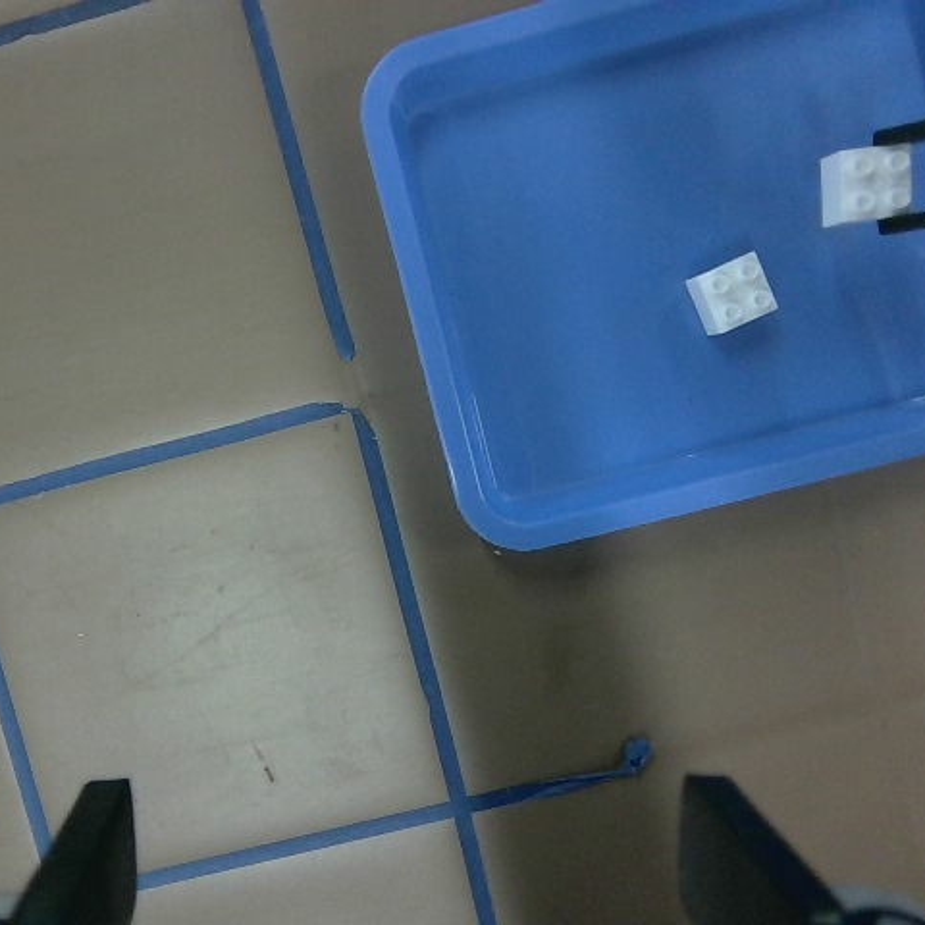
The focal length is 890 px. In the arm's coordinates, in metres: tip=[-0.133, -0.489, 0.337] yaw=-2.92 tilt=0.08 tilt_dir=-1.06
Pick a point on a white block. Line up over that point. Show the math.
White block: pixel (733, 297)
Going straight down, the gripper lands at: (384, 547)
Error right in the image ≈ 0.183 m
Error up in the image ≈ 0.130 m
Image right, in the arm's axes = (cos(yaw), sin(yaw)) = (cos(-2.92), sin(-2.92)) = (-0.976, -0.220)
Image up, in the arm's axes = (-sin(yaw), cos(yaw)) = (0.220, -0.976)
Move = error right * image right + error up * image up = 0.183 * (-0.976, -0.220) + 0.130 * (0.220, -0.976) = (-0.150, -0.167) m
Goal = tip + move = (-0.133, -0.489) + (-0.150, -0.167) = (-0.283, -0.656) m
Length of the move = sqrt((-0.150)^2 + (-0.167)^2) = 0.224 m
Lined up before the move (within 0.02 m)? 0.224 >= 0.02, so no
